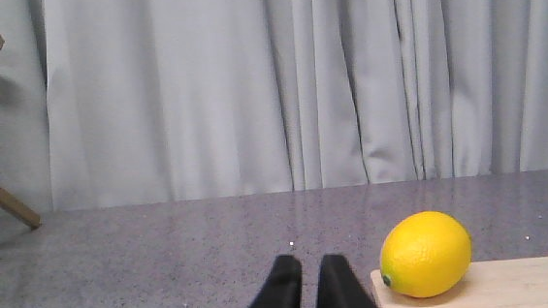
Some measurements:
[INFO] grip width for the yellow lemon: 74 mm
